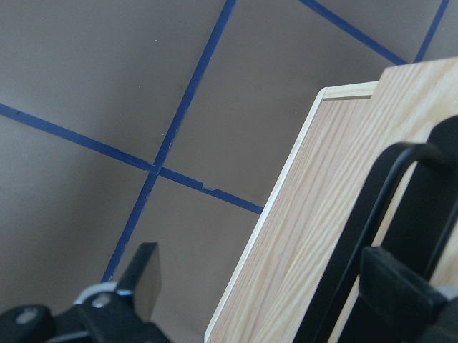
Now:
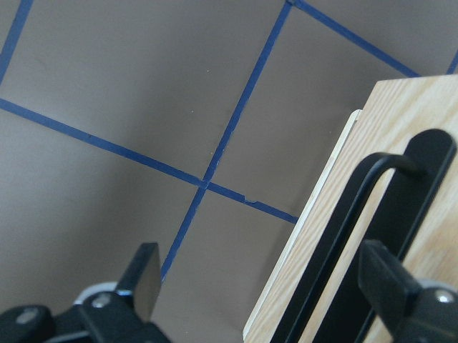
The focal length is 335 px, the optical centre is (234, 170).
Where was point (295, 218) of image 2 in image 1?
[259, 208]
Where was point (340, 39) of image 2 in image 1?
[304, 10]
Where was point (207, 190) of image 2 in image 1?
[158, 176]
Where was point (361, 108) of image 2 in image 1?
[329, 86]
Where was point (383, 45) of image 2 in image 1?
[351, 18]
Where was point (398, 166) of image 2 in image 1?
moved
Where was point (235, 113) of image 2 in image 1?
[188, 90]
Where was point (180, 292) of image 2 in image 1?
hidden
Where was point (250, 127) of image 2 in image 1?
[206, 105]
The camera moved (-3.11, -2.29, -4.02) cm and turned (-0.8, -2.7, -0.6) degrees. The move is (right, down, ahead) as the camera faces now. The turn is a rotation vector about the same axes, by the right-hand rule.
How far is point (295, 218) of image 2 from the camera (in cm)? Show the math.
Same point in image 1: (259, 208)
Lens distortion: small
Without the rotation = (259, 208) rotated by (0.8, 2.7, 0.6) degrees = (275, 204)
Disparity in x = 275 − 295 = -20 px
Pixels from centre = 275 − 234 = 41 px
Depth = (focal length × move right − pixels from centre × move ahead) / disparity = (335 × (-3.11) − 41 × (-4.02)) / (-20) = (-1041.85 − (-164.82)) / (-20) = -877.03 / (-20) = 43.9 cm
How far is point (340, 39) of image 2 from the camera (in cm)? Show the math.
Same point in image 1: (304, 10)
Lens distortion: small
Without the rotation = (304, 10) rotated by (0.8, 2.7, 0.6) degrees = (323, 3)
Disparity in y = 3 − 39 = -36 px
Pixels from centre = 3 − 170 = -167 px
Depth = (focal length × move down − pixels from centre × move ahead) / disparity = (335 × (-2.29) − (-167) × (-4.02)) / (-36) = (-767.15 − 671.34) / (-36) = -1438.49 / (-36) = 40.0 cm
